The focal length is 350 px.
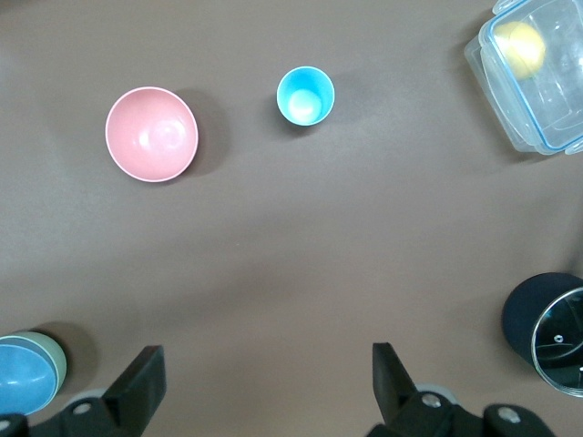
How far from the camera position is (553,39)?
500 millimetres

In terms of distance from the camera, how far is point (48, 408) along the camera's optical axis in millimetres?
644

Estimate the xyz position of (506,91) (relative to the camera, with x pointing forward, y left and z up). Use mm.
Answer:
(483, -294, 178)

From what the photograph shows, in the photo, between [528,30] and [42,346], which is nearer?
[528,30]

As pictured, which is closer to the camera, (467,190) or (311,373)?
(467,190)

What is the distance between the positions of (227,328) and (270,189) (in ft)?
0.819

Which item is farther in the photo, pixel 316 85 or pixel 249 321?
pixel 249 321

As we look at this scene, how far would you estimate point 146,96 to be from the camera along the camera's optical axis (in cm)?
51.8

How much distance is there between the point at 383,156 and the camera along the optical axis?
1.829ft

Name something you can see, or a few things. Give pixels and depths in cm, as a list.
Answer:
- blue bowl (17,382): 58.0 cm
- green bowl (52,358): 55.5 cm

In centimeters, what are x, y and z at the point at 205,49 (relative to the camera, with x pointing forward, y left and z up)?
(53.9, 13.6, 26.3)

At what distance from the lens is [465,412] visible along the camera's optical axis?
105mm

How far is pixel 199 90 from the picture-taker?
0.549m

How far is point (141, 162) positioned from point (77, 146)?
0.395 feet

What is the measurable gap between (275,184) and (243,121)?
4.35 inches

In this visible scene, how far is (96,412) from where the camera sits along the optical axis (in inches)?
3.98

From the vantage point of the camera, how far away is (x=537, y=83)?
1.639 feet

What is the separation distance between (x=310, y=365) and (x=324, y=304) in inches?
4.53
